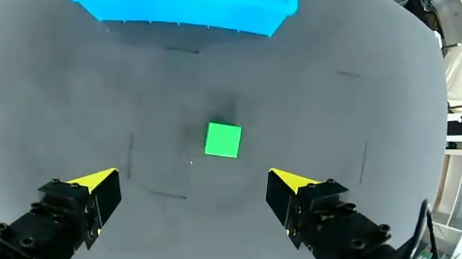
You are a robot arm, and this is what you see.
How wide do my fingers need to spread to hold the green cube? Reply in plain English.
About 30 millimeters, judging by the image.
What is the distance between the camera and the blue plastic box? Reply in plain English.
I'd estimate 187 millimeters.
